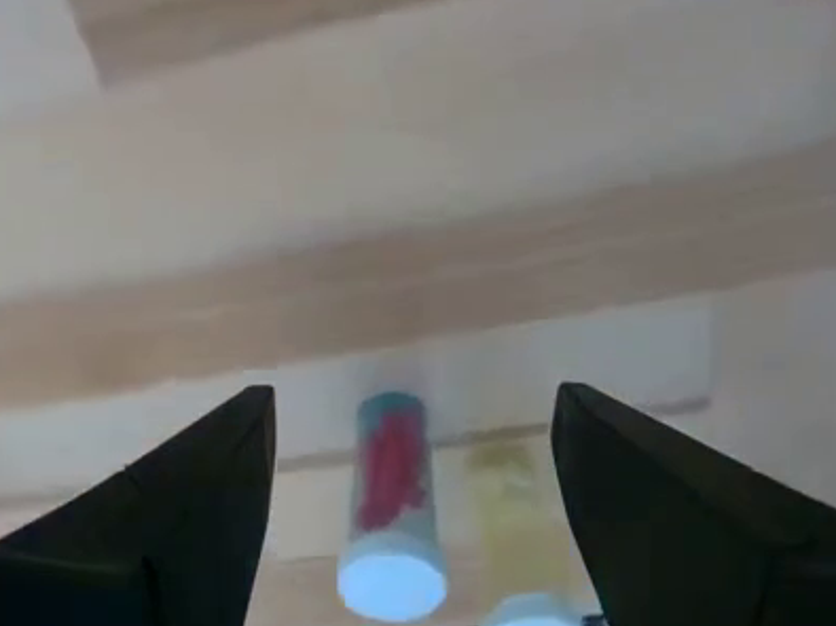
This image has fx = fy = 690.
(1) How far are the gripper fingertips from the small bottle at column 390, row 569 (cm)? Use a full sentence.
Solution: Measured at the fingertips, my distance to the small bottle at column 390, row 569 is 7.2 centimetres.
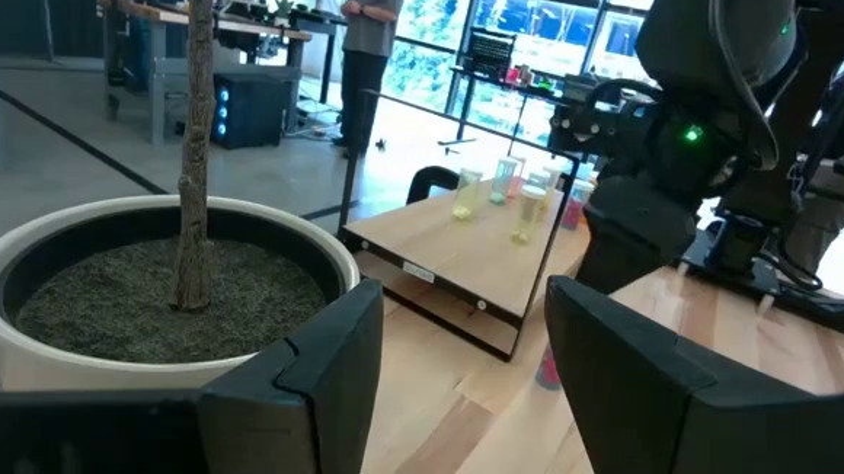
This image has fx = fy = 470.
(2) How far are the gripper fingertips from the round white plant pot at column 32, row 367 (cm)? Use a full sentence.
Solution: Measured at the fingertips, my distance to the round white plant pot at column 32, row 367 is 12.2 centimetres.
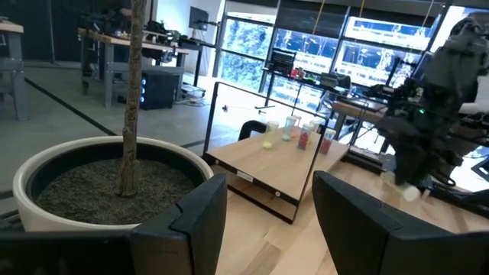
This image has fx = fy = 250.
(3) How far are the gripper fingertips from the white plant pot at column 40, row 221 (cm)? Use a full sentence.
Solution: Measured at the fingertips, my distance to the white plant pot at column 40, row 221 is 12.6 centimetres.
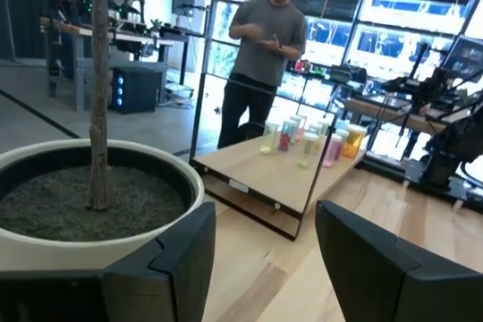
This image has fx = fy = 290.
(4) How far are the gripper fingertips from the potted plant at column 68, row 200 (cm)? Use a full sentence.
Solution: Measured at the fingertips, my distance to the potted plant at column 68, row 200 is 13.9 centimetres.
